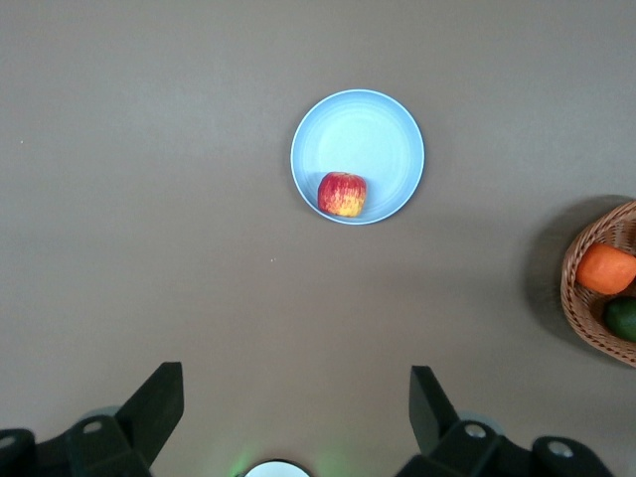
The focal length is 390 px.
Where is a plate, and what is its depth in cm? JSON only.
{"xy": [359, 131], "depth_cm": 58.5}
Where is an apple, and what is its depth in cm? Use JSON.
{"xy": [341, 189], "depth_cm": 54.6}
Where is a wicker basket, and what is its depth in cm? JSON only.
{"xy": [614, 229], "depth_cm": 58.6}
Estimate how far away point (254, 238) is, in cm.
63.8
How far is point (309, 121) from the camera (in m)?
0.578
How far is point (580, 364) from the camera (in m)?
0.647
